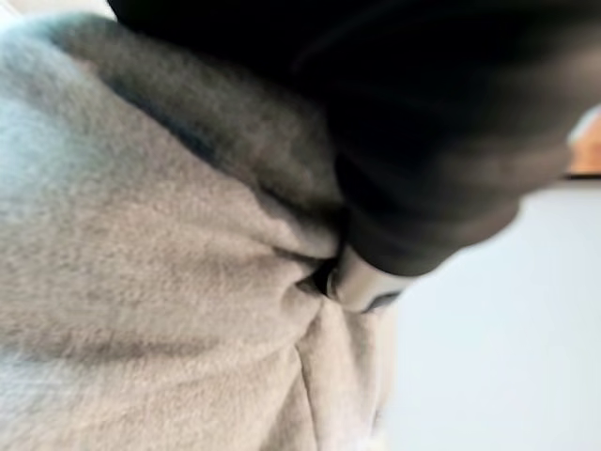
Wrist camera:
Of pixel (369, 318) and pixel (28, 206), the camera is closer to pixel (28, 206).
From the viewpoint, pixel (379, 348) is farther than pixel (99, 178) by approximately 4.6 centimetres.
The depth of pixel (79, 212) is 7.0 centimetres.
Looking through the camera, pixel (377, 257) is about 7.0 centimetres away.
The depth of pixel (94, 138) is 7.0 centimetres.
